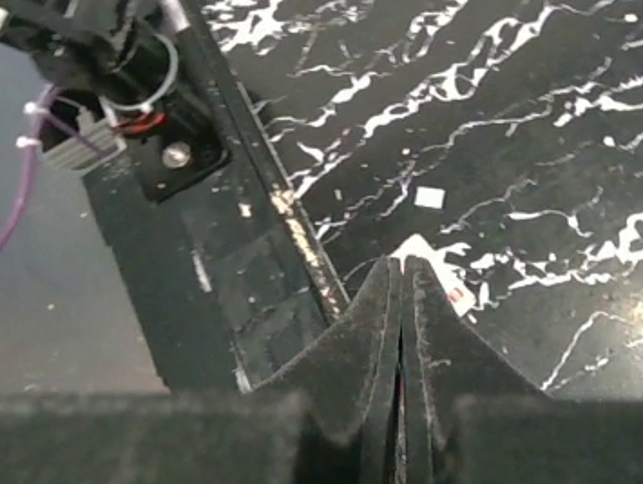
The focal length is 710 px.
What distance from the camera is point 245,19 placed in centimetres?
54.9

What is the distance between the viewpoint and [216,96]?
0.541m

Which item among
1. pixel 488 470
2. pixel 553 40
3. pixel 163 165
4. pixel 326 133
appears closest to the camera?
pixel 488 470

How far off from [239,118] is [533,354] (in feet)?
0.880

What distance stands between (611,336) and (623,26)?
20.6 centimetres

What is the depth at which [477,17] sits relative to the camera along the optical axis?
48.4 centimetres

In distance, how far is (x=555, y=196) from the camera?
1.427 ft

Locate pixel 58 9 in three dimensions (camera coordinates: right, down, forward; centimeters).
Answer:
(-15.3, -13.7, 42.7)

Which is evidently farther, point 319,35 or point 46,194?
point 46,194

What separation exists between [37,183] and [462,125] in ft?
1.093

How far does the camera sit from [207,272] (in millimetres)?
507

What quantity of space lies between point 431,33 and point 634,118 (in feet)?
0.505

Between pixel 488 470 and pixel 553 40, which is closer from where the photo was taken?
pixel 488 470

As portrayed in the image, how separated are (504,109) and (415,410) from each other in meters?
0.415

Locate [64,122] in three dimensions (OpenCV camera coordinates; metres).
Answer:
(-0.198, -0.094, 0.573)

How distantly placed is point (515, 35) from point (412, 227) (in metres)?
0.152

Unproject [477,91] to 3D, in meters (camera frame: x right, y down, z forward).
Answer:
(0.106, -0.102, 0.470)

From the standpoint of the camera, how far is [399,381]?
86mm

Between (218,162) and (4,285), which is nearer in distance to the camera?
(218,162)

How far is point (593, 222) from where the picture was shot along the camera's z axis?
1.388 feet

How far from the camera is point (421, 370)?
8.7 centimetres

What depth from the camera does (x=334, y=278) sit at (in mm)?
475

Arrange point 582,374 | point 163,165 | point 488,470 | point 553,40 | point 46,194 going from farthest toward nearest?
point 46,194, point 163,165, point 553,40, point 582,374, point 488,470
